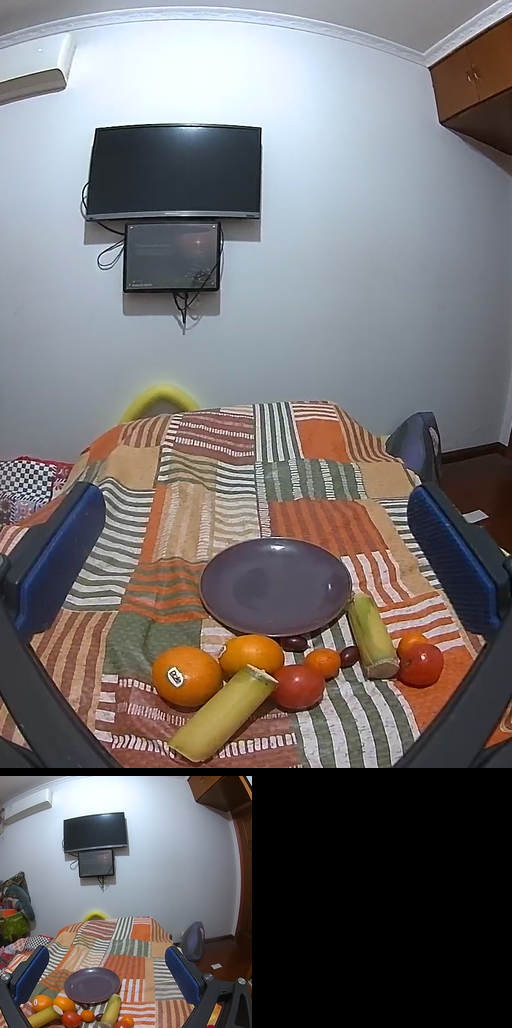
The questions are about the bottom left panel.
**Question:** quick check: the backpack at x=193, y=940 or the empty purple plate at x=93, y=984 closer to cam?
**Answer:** empty purple plate

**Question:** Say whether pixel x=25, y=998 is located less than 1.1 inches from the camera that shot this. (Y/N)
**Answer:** N

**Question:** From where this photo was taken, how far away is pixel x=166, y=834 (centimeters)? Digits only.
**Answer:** 146.7

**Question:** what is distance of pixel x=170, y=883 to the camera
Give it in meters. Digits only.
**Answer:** 1.569

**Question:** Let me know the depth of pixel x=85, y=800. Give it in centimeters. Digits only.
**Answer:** 135.0

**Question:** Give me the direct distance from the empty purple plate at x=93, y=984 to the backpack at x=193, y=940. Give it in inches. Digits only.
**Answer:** 52.9

